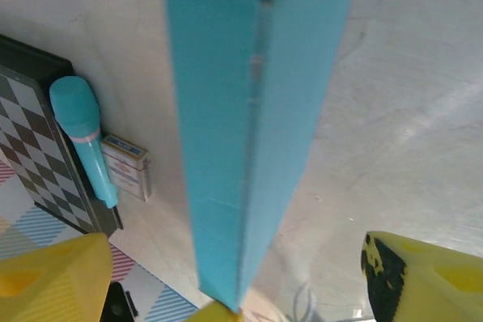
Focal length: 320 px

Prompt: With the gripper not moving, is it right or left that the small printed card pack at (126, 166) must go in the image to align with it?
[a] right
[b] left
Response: a

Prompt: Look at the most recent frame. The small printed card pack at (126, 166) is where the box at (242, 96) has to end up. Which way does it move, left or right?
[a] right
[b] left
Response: b

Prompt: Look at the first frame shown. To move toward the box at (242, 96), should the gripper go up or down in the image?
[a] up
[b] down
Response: a

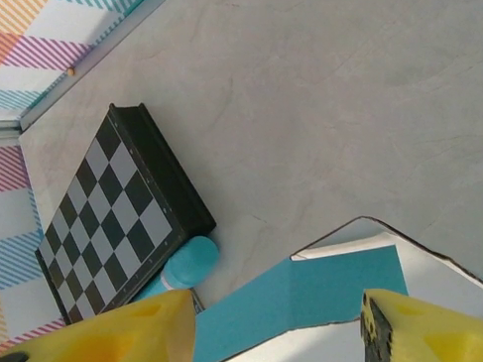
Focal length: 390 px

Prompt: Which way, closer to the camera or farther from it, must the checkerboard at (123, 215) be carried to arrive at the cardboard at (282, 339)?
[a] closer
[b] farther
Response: a

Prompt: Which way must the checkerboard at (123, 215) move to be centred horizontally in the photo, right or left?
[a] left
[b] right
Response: b

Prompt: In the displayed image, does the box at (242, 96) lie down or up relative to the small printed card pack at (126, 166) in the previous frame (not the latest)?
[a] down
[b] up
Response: b

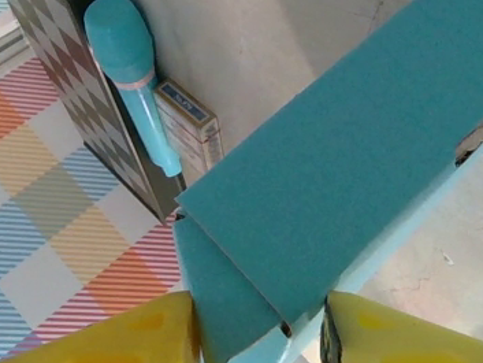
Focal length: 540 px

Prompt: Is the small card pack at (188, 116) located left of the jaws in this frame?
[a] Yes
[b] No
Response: a

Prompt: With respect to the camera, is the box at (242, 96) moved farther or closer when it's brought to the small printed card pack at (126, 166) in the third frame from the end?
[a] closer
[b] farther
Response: b

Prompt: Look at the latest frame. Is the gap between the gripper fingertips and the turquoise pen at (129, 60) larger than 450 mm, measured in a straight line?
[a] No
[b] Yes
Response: a

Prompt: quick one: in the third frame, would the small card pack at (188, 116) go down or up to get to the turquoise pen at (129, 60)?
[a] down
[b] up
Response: b

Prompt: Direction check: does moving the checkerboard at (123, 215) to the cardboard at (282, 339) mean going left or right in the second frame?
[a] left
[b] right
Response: b

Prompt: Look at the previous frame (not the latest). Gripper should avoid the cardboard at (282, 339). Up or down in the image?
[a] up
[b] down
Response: a

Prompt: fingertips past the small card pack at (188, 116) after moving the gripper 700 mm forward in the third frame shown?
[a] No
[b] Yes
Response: b

